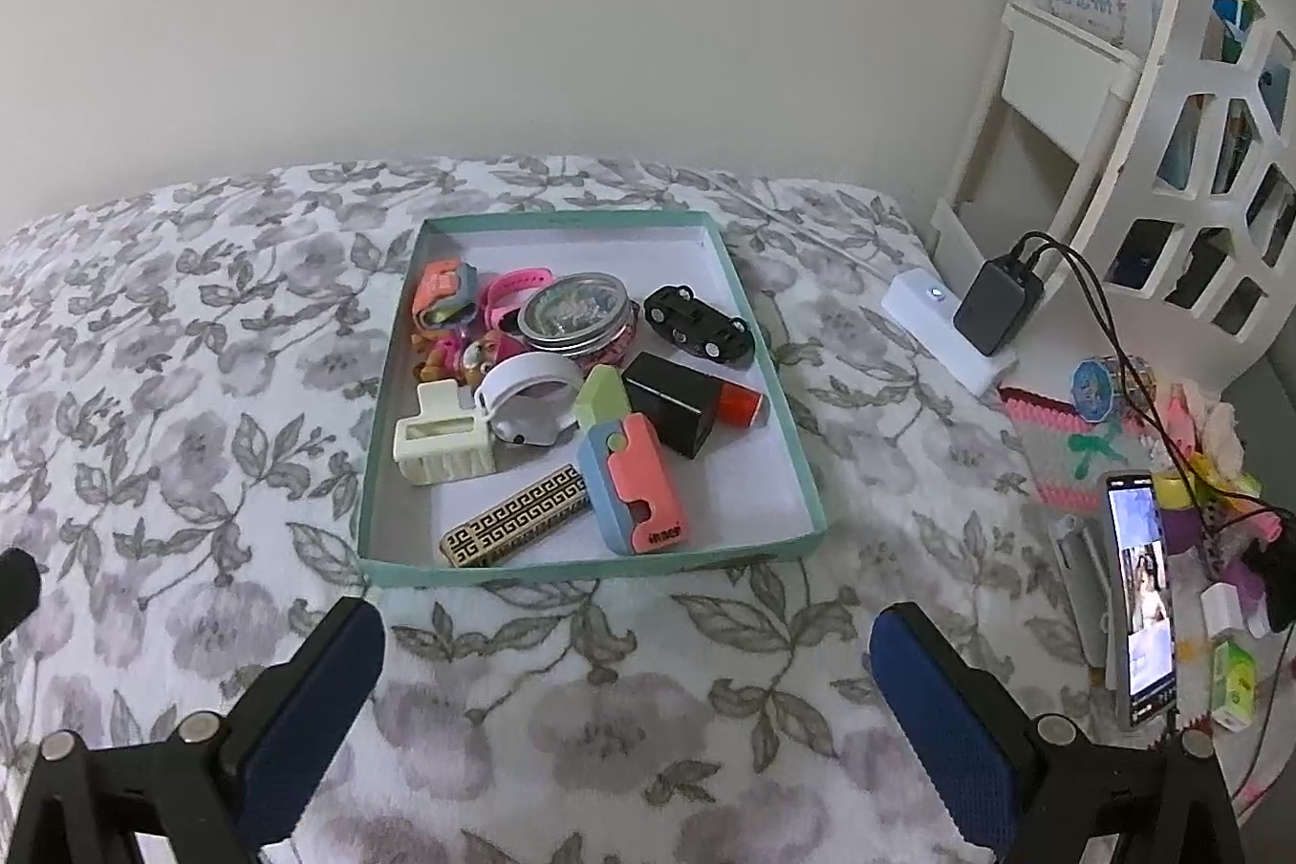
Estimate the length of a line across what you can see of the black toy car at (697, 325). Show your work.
Physical size ≈ 7.9 cm
Opposite edges: (648, 296), (750, 358)
Size in the image = √((750 − 648)² + (358 − 296)²) = 119 px
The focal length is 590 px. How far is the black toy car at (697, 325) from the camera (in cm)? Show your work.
Depth = focal length × physical size / size in the image = 590 × 7.9 / 119 = 39.2 cm
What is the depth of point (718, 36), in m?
0.480
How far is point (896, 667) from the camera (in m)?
0.094
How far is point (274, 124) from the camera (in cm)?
52.6
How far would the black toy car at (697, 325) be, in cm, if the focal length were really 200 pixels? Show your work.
Depth = focal length × physical size / size in the image = 200 × 7.9 / 119 = 13.3 cm
